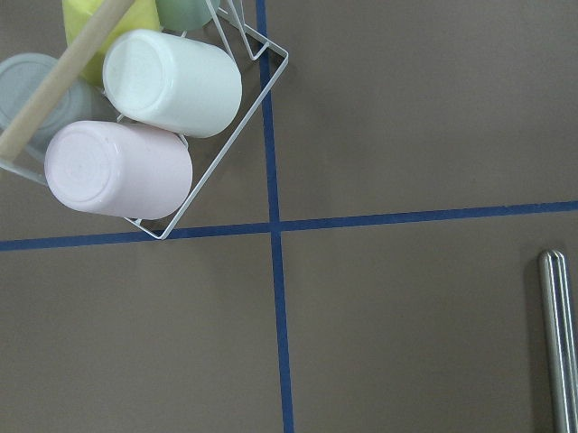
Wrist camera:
depth at the point at (96, 125) (cm): 26.2
farther target (the point at (108, 18), the point at (448, 387)): point at (448, 387)
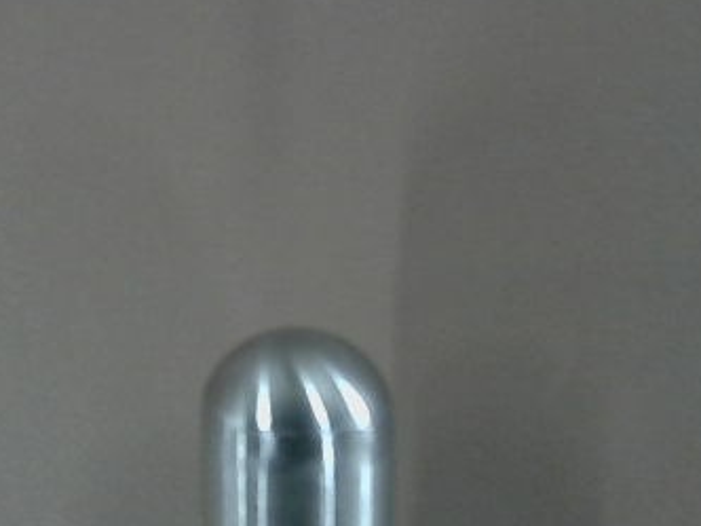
depth at the point at (26, 522) (cm): 17.0
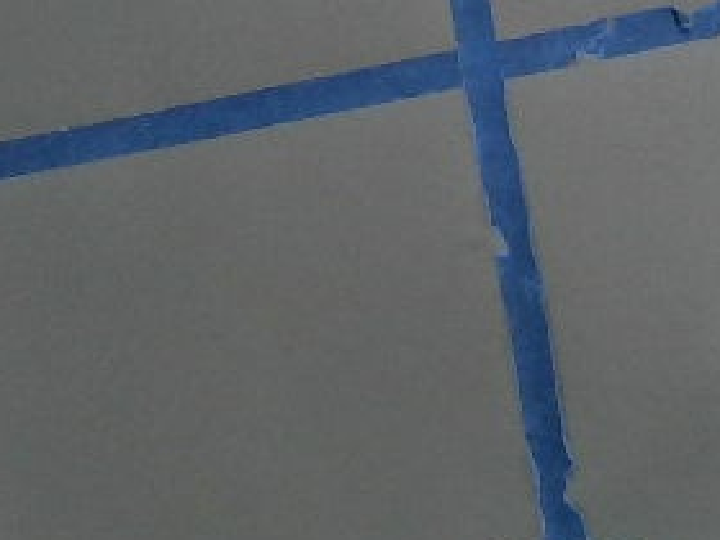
depth at the point at (420, 114) (cm): 28.4
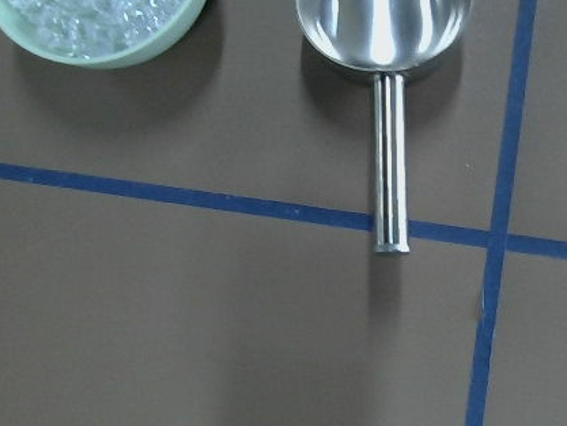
depth at the point at (348, 93) (cm): 37.8
